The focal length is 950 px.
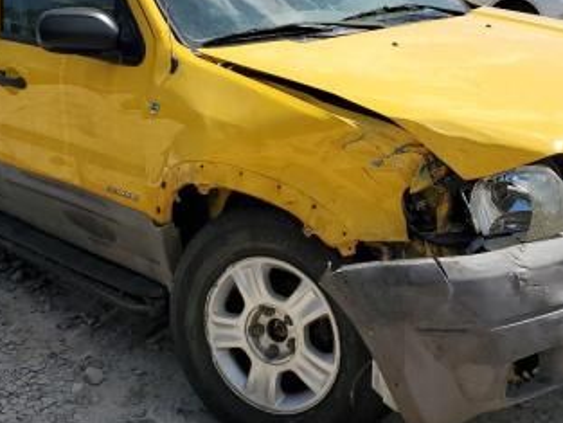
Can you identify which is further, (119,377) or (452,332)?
(119,377)

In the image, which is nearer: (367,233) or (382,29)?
(367,233)

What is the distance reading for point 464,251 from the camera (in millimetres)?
2819

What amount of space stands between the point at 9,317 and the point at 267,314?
1.76m

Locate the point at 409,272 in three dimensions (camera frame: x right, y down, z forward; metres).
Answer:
(0.36, 0.17, 2.70)

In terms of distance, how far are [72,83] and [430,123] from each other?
1.64 m

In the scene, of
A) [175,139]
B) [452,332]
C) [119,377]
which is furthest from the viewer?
[119,377]

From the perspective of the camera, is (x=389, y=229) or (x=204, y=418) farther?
(x=204, y=418)

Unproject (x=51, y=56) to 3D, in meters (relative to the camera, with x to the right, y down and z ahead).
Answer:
(-0.94, -0.63, 3.89)

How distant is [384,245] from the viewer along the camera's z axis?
2.88m

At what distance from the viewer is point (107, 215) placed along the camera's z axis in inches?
150

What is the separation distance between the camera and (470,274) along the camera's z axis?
2.67 meters

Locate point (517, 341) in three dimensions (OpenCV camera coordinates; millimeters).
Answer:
(662, 363, 2690)

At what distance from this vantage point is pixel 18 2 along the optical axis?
4.18 metres

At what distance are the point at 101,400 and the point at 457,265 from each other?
1737 mm

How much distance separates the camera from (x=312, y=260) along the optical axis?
3000 millimetres

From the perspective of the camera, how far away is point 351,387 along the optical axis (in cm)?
306

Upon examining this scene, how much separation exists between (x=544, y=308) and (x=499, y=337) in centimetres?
17

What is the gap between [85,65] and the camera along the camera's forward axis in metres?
3.72

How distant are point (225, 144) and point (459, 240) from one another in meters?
0.84

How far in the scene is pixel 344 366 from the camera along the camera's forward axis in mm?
3046

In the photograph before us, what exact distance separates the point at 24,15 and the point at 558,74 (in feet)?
7.50

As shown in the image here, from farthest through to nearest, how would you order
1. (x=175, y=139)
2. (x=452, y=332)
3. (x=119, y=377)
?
(x=119, y=377), (x=175, y=139), (x=452, y=332)
